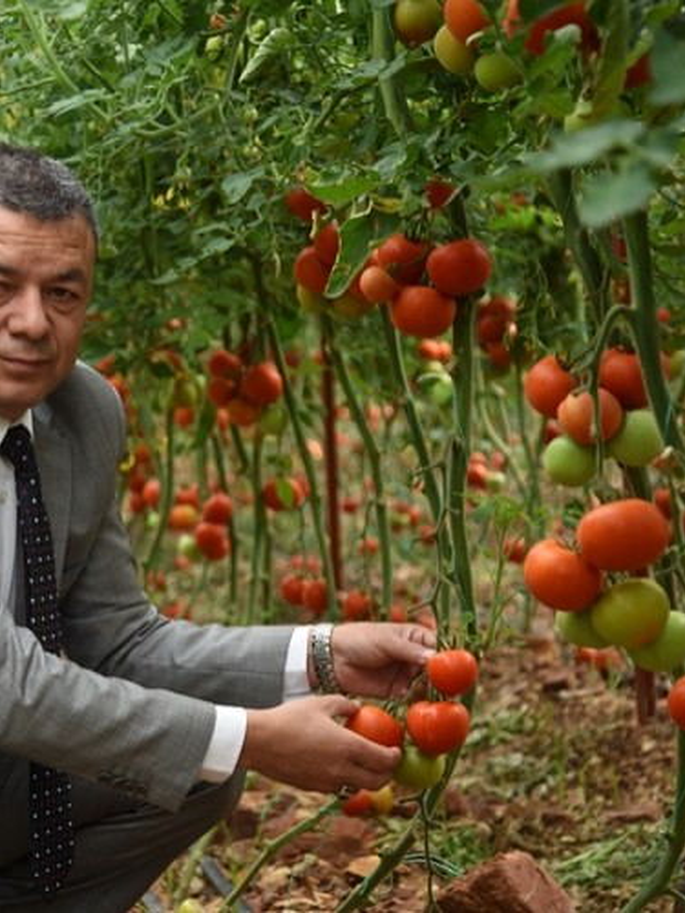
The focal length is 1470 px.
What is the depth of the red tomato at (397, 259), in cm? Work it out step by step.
Edges: (375, 250), (424, 269)
True size ≈ 5.8 cm
Size in the image = √((424 − 375)² + (269 − 250)²) = 53 px
Depth = focal length × true size ÷ size in the image = 1470 × 5.8 ÷ 53 = 160.9 cm
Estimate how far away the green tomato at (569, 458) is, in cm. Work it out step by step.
Edges: (541, 461), (596, 461)
True size ≈ 4.8 cm
Size in the image = 596 − 541 = 55 px
Depth = focal length × true size ÷ size in the image = 1470 × 4.8 ÷ 55 = 128.3 cm
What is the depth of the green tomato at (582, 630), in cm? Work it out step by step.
Edges: (556, 614), (610, 647)
True size ≈ 5.8 cm
Size in the image = √((610 − 556)² + (647 − 614)²) = 63 px
Depth = focal length × true size ÷ size in the image = 1470 × 5.8 ÷ 63 = 135.3 cm
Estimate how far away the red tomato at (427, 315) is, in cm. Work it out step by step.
Edges: (389, 310), (456, 310)
True size ≈ 7.2 cm
Size in the image = 456 − 389 = 67 px
Depth = focal length × true size ÷ size in the image = 1470 × 7.2 ÷ 67 = 158.0 cm
